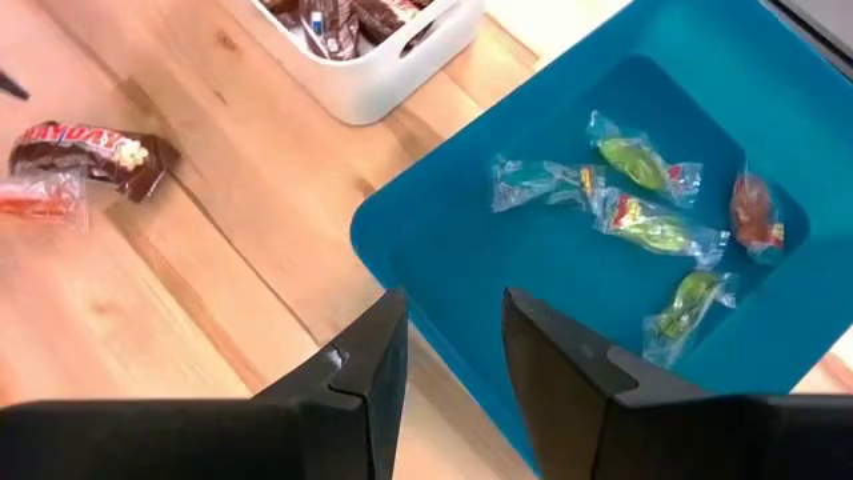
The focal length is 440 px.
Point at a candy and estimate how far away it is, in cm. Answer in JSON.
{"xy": [627, 148], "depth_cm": 26.6}
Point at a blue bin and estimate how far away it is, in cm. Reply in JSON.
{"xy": [695, 68], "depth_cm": 27.7}
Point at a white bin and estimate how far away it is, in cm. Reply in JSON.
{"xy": [363, 86], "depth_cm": 22.4}
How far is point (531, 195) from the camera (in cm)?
26.1
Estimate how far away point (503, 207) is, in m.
0.264
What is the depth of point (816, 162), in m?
0.255
